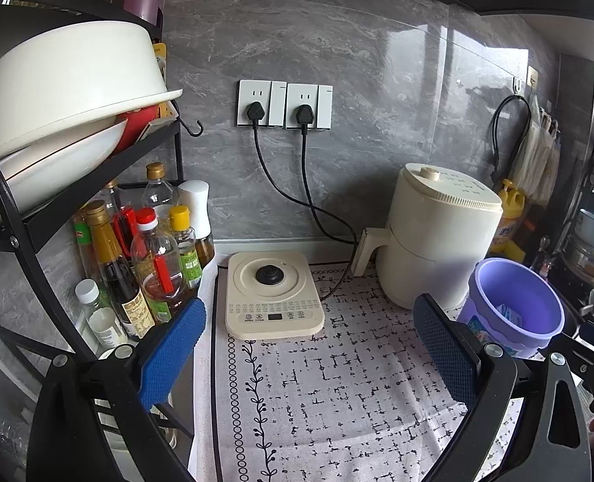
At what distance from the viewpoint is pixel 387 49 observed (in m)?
0.395

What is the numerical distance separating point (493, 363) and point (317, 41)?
0.514 meters

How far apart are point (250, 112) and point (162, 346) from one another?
431mm

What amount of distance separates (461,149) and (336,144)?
1.135ft

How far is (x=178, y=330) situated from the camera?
90 mm

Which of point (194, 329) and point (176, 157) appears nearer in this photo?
point (194, 329)

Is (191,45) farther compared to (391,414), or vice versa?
(191,45)

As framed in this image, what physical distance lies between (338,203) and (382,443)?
1.571 feet

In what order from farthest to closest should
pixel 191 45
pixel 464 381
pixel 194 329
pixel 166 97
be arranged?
pixel 191 45
pixel 166 97
pixel 194 329
pixel 464 381

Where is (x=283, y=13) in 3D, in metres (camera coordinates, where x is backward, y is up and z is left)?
(-0.336, 0.405, 0.030)

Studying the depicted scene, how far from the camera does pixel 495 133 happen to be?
51.3cm

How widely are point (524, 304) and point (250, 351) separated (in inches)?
20.08

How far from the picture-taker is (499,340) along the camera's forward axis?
0.867ft

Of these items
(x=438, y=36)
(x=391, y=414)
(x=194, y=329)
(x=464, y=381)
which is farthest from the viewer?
(x=438, y=36)

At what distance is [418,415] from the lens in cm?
29.8

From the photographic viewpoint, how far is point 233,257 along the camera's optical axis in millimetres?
563

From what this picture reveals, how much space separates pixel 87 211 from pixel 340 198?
482 millimetres

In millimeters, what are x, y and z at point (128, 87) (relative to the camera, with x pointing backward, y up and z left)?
(-131, 103, 119)

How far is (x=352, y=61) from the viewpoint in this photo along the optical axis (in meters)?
0.405

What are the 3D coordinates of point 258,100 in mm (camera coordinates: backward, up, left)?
(-418, 251, 72)

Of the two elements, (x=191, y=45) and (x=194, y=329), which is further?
(x=191, y=45)

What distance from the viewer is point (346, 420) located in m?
0.306

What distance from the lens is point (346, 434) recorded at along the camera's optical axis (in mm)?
286
